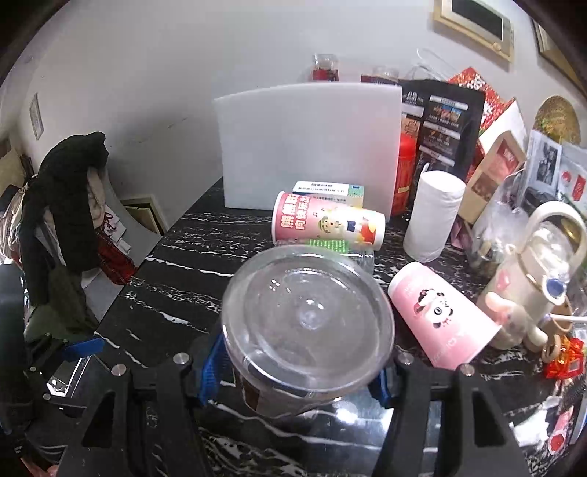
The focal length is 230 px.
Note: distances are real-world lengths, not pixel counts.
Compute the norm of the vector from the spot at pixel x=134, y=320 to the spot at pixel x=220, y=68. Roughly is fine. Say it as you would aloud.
six hundred fifty-four millimetres
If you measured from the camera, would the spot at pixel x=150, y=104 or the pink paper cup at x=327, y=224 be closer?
the pink paper cup at x=327, y=224
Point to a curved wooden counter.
not in the image
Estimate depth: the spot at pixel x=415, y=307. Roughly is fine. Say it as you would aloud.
two hundred twelve millimetres
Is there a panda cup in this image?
yes
